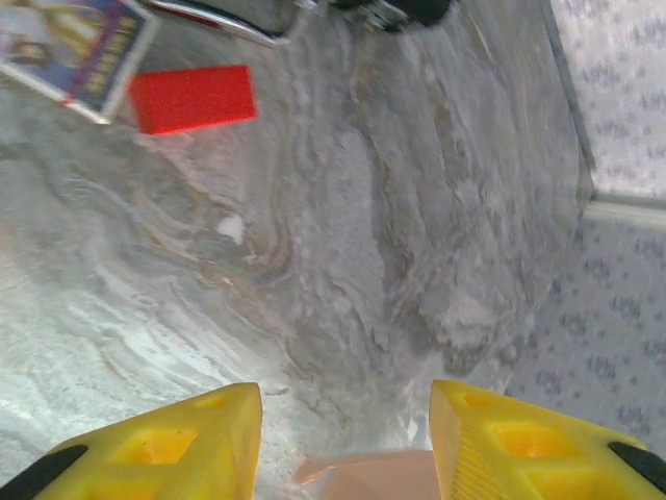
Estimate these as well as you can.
Of point (124, 343) and the printed card at (73, 47), which lies nearer to the camera? I'd say the printed card at (73, 47).
depth of point (123, 193)
I need it in mm. The camera is 229 mm from point (123, 193).
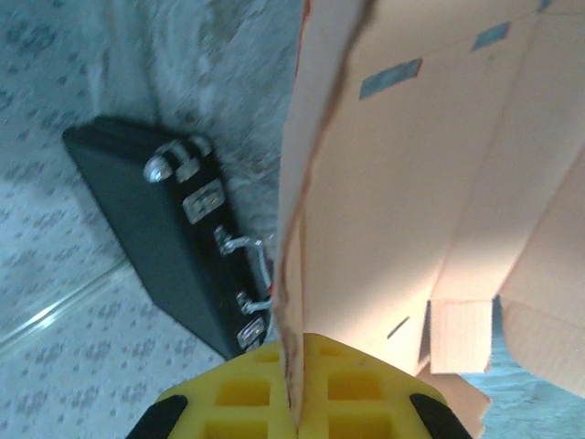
Of the black case at (155, 219) and point (538, 291), which lies nearer to the camera? I'd say point (538, 291).
depth of point (45, 155)
I need it in mm. The camera is 489 mm from point (45, 155).
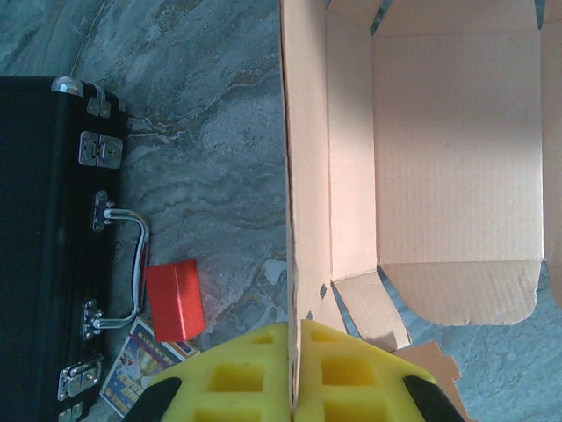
depth of the printed card at (136, 356)
I need it in mm. The camera is 291 mm from the printed card at (136, 356).
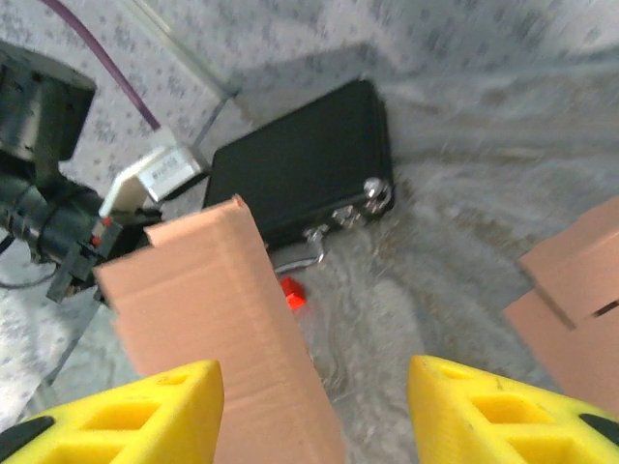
depth of point (572, 50)
I need it in mm. The camera is 426 mm from point (572, 50).
